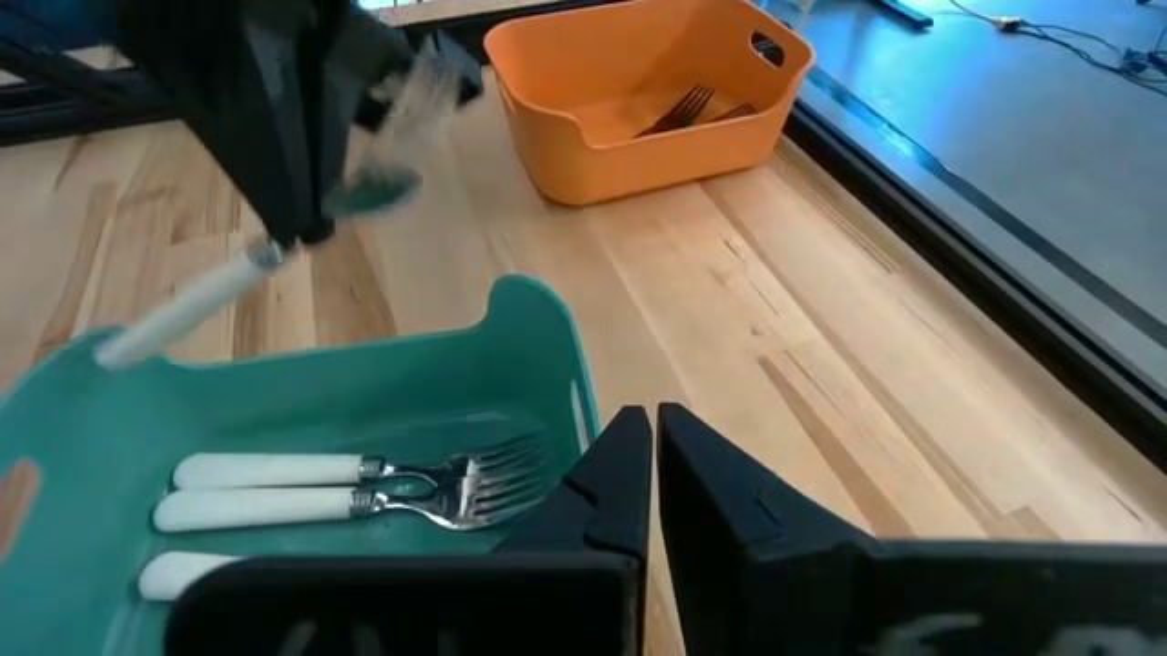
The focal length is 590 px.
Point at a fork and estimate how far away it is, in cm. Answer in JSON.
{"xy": [208, 471], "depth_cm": 26.2}
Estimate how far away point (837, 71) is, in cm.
244.2
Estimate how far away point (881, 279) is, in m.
0.36
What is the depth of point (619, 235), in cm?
38.9
